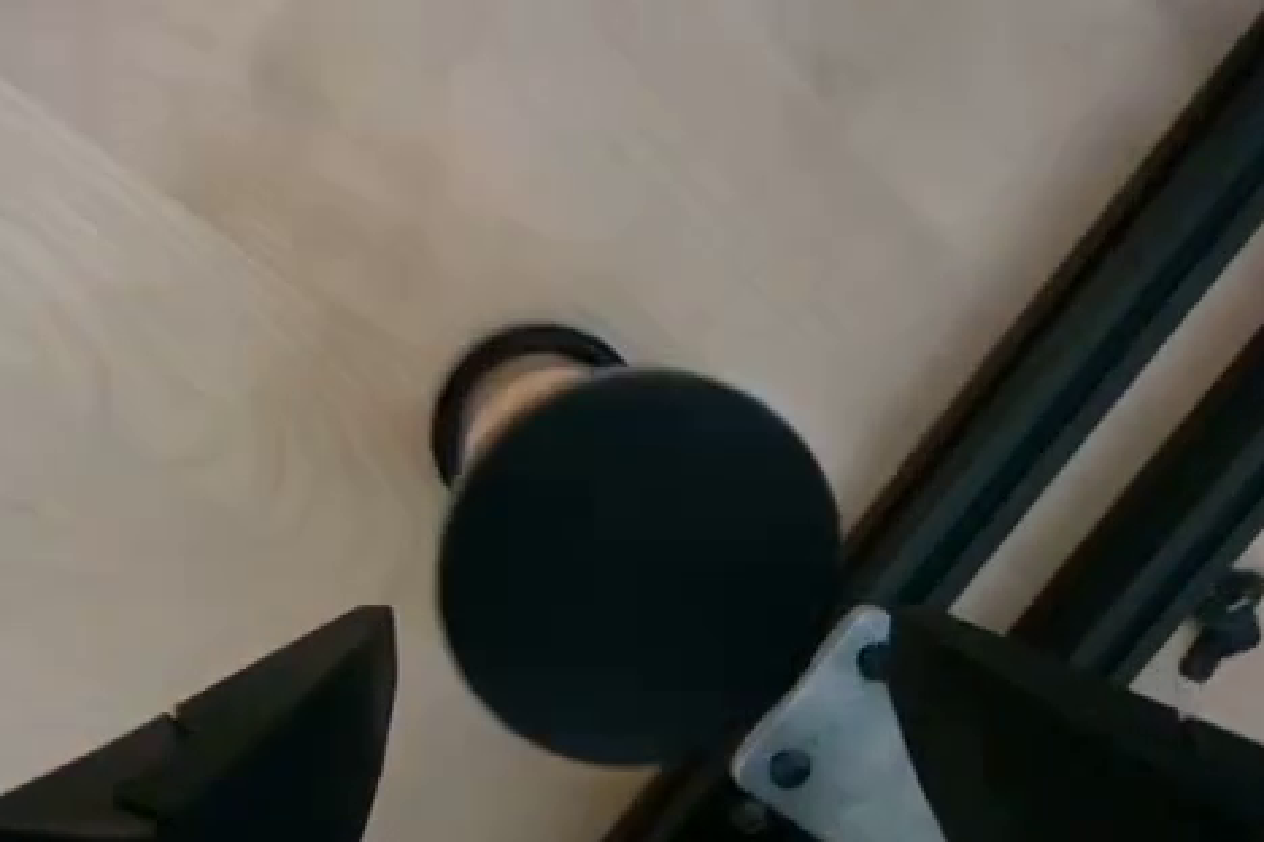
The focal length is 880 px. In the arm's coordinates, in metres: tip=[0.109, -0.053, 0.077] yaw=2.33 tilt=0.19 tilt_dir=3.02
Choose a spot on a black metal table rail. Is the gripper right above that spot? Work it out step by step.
Black metal table rail: pixel (1092, 354)
Spot straight below the gripper: (638, 642)
Gap right in the picture ~ 0.115 m
Gap up in the picture ~ 0.028 m
Picture right, in the arm's axes = (cos(yaw), sin(yaw)) = (cos(2.33), sin(2.33)) = (-0.688, 0.725)
Picture up, in the arm's axes = (-sin(yaw), cos(yaw)) = (-0.725, -0.688)
Move = gap right * picture right + gap up * picture up = 0.115 * (-0.688, 0.725) + 0.028 * (-0.725, -0.688) = (-0.099, 0.064) m
New position = tip + move = (0.109, -0.053) + (-0.099, 0.064) = (0.010, 0.011) m
Length of the move = sqrt((-0.099)**2 + 0.064**2) = 0.118 m
Lined up (within 0.02 m)? 0.118 >= 0.02, so no
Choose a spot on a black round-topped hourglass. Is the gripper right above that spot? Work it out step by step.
Black round-topped hourglass: pixel (638, 565)
Spot straight below the gripper: (638, 642)
Gap right in the picture ~ -0.002 m
Gap up in the picture ~ 0.013 m
Picture right, in the arm's axes = (cos(yaw), sin(yaw)) = (cos(2.33), sin(2.33)) = (-0.688, 0.725)
Picture up, in the arm's axes = (-sin(yaw), cos(yaw)) = (-0.725, -0.688)
Move = gap right * picture right + gap up * picture up = -0.002 * (-0.688, 0.725) + 0.013 * (-0.725, -0.688) = (-0.008, -0.010) m
New position = tip + move = (0.109, -0.053) + (-0.008, -0.010) = (0.101, -0.063) m
Length of the move = sqrt((-0.008)**2 + (-0.010)**2) = 0.013 m
Lined up (within 0.02 m)? 0.013 < 0.02, so yes
